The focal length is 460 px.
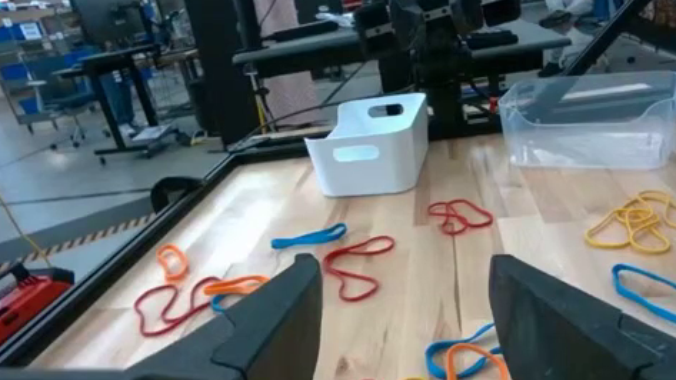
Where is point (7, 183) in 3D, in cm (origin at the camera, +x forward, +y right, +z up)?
(445.6, -305.9, 5.7)

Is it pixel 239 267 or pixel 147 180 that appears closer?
pixel 239 267

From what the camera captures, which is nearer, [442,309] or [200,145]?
[442,309]

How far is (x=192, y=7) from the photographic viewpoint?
3261mm

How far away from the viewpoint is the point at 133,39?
13.753 feet

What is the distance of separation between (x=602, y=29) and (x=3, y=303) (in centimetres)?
178.0

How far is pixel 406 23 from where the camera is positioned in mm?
521

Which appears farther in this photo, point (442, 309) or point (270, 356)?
point (442, 309)

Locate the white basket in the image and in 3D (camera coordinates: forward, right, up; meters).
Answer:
[369,146], at (0.552, 0.038, 0.052)

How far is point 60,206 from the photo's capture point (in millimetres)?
3584

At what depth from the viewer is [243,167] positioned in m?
0.801

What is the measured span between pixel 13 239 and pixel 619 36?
3598 mm

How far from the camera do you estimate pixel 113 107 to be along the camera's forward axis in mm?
4567

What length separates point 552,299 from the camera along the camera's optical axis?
78 millimetres

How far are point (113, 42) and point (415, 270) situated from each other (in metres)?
4.361

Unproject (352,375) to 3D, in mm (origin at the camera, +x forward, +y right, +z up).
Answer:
(314, 10, -126)

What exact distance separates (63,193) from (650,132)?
423.7cm

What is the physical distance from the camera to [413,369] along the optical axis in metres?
0.306
